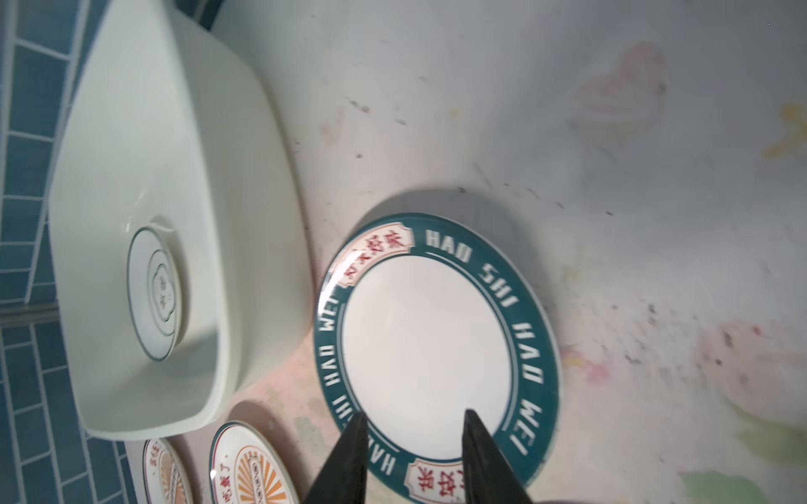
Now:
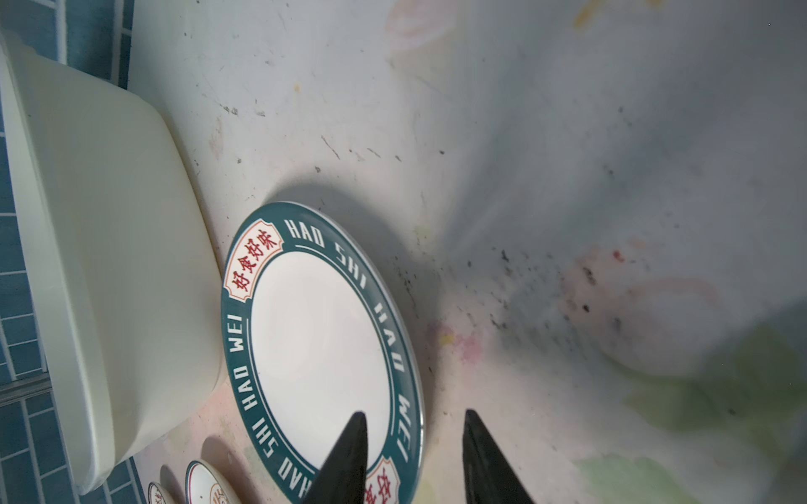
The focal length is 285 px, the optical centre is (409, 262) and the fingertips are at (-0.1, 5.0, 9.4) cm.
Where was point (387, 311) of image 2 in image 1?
[537, 332]
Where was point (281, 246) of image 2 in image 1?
[408, 249]
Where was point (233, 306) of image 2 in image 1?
[332, 290]
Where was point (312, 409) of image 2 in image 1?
[403, 396]
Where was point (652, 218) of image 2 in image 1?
[793, 310]
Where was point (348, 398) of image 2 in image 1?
[451, 395]
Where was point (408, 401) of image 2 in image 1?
[539, 407]
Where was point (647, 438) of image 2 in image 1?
[749, 463]
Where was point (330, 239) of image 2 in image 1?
[483, 259]
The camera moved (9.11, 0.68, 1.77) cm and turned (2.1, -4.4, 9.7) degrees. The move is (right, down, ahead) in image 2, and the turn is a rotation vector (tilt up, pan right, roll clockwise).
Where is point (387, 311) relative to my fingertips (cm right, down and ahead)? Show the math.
Match in image 1: (537, 332)
Lens distortion: small
Without the rotation = (537, 332) rotated by (-2.1, 4.4, -9.7) degrees = (577, 321)
Shift in x = 577 - 387 = 190 px
Pixels from centre = 577 - 409 = 168 px
Depth = (focal length * move right - pixels from centre * move ahead) / shift = (285 * 9.11 - 168 * 1.77) / 190 = (2596.35 - 297.36) / 190 = 2298.99 / 190 = 12.1 cm
Right of the camera = (x - centre x) * depth / focal length = (387 - 409) * 12.1 / 285 = -0.9 cm
Down from the camera = (y - centre y) * depth / focal length = (311 - 262) * 12.1 / 285 = 2.1 cm
Offset = (right, down, depth) - fingertips = (-0.9, 2.1, 12.1) - (-0.1, 5.0, 9.4) = (-0.8, -2.9, 2.7) cm
Would closing now pinch that exact spot? no
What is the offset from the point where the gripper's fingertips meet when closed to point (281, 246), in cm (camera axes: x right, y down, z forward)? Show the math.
Match in image 1: (408, 249)
Lens distortion: small
Without the rotation = (408, 249) rotated by (-2.1, 4.4, -9.7) degrees = (429, 258)
Shift in x = 429 - 281 = 148 px
Pixels from centre = 429 - 409 = 20 px
Depth = (focal length * move right - pixels from centre * move ahead) / shift = (285 * 9.11 - 20 * 1.77) / 148 = (2596.35 - 35.4) / 148 = 2560.95 / 148 = 17.3 cm
Right of the camera = (x - centre x) * depth / focal length = (281 - 409) * 17.3 / 285 = -7.8 cm
Down from the camera = (y - centre y) * depth / focal length = (246 - 262) * 17.3 / 285 = -1.0 cm
Offset = (right, down, depth) - fingertips = (-7.8, -1.0, 17.3) - (-0.1, 5.0, 9.4) = (-7.7, -6.0, 7.9) cm
Would closing now pinch that exact spot? no
